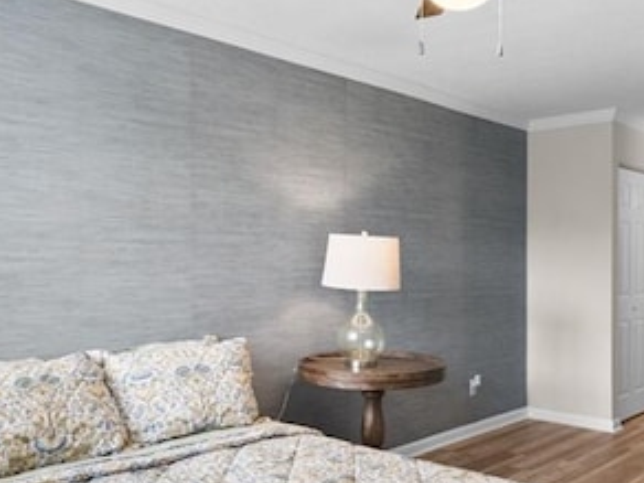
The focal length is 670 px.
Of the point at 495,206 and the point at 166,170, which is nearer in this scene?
the point at 166,170

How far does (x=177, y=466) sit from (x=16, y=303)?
963 mm

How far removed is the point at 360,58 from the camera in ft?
12.6

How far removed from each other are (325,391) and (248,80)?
1.73 m

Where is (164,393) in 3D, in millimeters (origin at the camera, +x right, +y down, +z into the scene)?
(-585, 573, 2535)

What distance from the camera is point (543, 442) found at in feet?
15.0

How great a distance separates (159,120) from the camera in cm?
309

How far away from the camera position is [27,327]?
8.71 ft

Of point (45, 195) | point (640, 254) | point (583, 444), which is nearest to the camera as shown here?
point (45, 195)

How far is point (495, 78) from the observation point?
419 cm

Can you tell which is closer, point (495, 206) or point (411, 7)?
point (411, 7)

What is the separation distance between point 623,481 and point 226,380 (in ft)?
8.18

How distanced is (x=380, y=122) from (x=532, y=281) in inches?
81.1

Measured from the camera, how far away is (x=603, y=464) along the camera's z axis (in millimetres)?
4048

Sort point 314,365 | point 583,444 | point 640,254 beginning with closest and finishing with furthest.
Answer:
point 314,365
point 583,444
point 640,254

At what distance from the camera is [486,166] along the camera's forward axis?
16.2 ft

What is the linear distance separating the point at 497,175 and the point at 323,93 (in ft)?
6.02

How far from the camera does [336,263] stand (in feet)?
11.0

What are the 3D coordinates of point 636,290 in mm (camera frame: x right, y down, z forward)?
(2550, 395, 5287)

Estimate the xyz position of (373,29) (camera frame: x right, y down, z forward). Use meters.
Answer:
(0.26, -1.04, 3.37)

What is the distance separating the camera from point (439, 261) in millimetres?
4489

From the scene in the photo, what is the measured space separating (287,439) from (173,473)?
1.60 ft

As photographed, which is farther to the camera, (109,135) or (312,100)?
(312,100)
